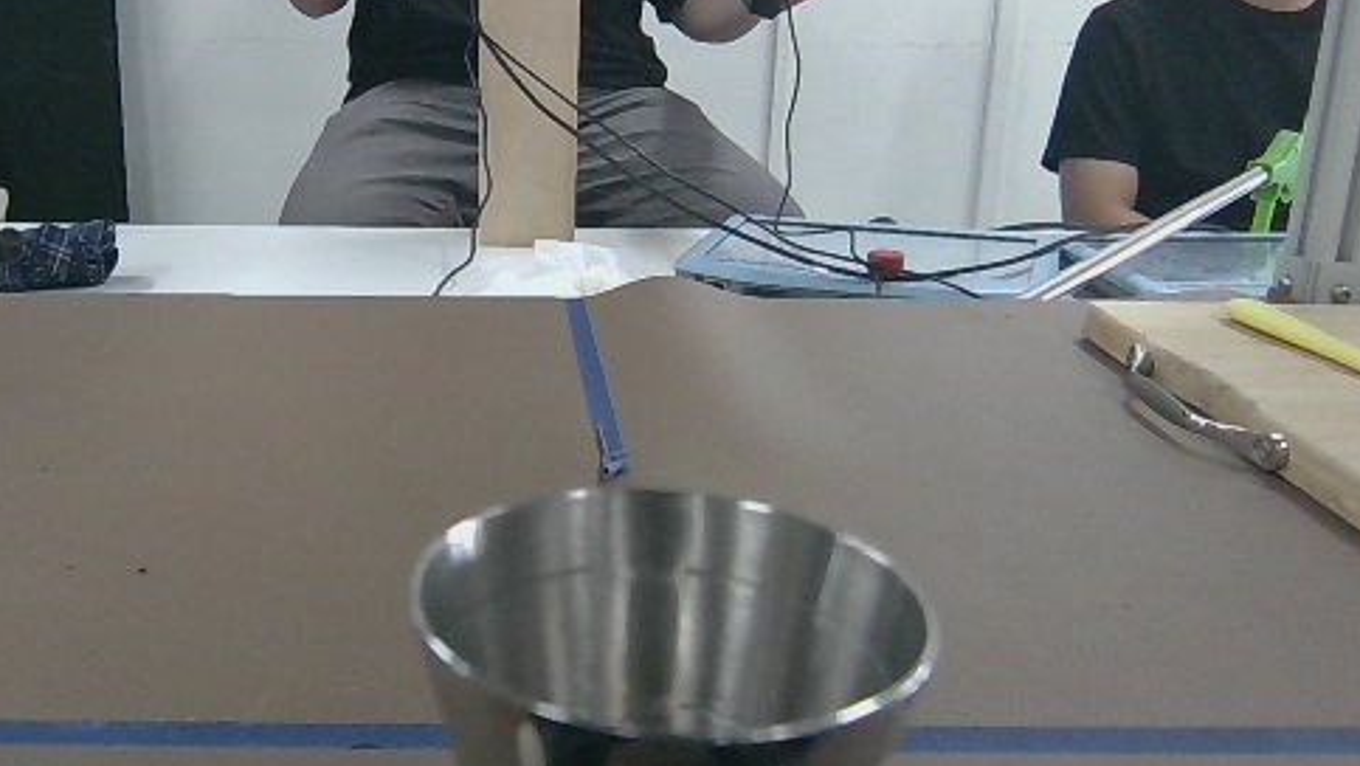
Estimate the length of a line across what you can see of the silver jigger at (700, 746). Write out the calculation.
Actual span ≈ 4.1 cm
Endpoints: (454, 746), (888, 746)
Apparent span = 888 - 454 = 434 px
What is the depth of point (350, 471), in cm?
46.0
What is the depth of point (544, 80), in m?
1.253
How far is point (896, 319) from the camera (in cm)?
65.2
